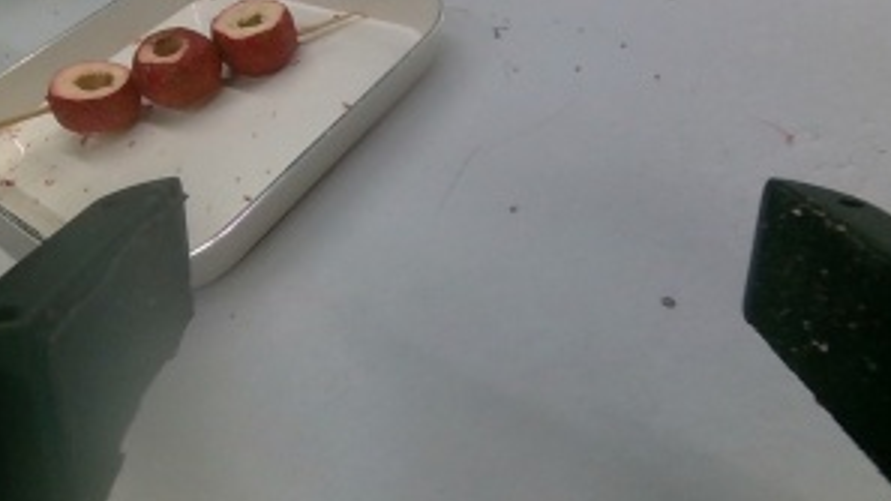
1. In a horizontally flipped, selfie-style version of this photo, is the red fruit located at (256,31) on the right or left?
right
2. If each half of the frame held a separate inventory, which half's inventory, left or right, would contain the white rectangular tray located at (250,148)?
left
